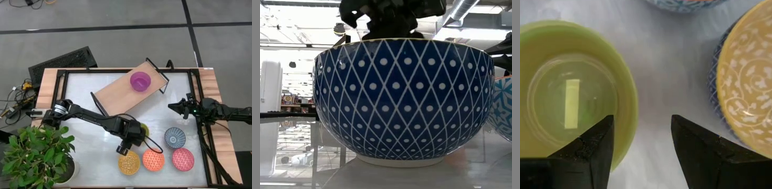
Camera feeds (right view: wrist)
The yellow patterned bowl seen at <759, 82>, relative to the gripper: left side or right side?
right
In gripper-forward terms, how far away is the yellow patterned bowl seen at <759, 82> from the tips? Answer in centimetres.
5.9 cm
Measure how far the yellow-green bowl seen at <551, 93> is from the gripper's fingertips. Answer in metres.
0.097 m
